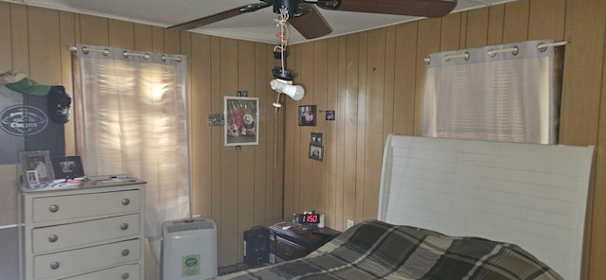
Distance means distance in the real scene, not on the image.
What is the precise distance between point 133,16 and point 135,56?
12.2 inches

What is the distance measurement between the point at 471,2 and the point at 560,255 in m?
1.52

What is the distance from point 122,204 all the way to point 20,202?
612 millimetres

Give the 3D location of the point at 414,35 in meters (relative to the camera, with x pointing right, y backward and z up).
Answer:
(0.82, -2.93, 0.77)

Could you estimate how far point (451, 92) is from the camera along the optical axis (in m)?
2.68

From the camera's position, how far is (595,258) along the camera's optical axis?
6.95 feet

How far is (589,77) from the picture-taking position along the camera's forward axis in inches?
82.3

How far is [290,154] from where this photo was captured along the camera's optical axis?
4.15 m

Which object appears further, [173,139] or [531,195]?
[173,139]

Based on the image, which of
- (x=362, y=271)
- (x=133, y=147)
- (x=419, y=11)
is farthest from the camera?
(x=133, y=147)

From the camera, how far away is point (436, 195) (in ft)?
8.50

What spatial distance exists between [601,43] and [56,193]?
10.7ft

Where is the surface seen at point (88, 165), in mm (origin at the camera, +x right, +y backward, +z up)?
(-1615, -3002, -189)

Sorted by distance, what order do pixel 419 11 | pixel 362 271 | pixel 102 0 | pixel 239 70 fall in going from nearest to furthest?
pixel 419 11, pixel 362 271, pixel 102 0, pixel 239 70

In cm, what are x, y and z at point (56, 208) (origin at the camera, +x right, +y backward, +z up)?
(-158, -255, -44)

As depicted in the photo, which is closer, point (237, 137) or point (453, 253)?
point (453, 253)

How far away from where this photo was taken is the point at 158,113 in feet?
10.9

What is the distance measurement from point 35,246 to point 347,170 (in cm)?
233

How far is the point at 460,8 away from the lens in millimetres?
2588

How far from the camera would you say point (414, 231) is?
2242 millimetres

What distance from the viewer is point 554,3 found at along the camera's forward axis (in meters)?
2.21

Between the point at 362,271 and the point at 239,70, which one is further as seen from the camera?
the point at 239,70

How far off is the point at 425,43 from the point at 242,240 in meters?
2.56
